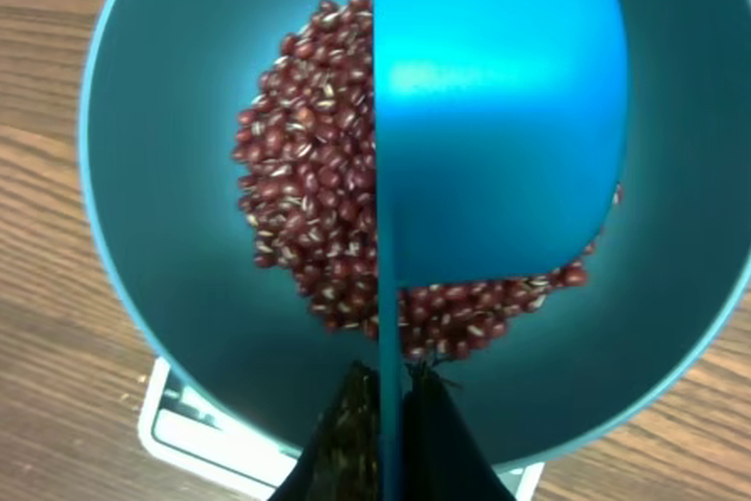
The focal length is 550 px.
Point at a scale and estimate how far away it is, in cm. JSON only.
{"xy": [190, 434], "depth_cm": 21.3}
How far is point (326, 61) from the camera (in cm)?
18.5
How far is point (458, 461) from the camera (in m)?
0.06
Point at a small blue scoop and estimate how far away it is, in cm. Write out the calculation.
Location: (500, 29)
Opposite edges: (376, 95), (626, 95)
Span in the image = 626 − 376 = 250 px
True span ≈ 4.5 cm
Depth = focal length × true span ÷ span in the image = 550 × 4.5 ÷ 250 = 9.9 cm
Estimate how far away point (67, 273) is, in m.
0.23
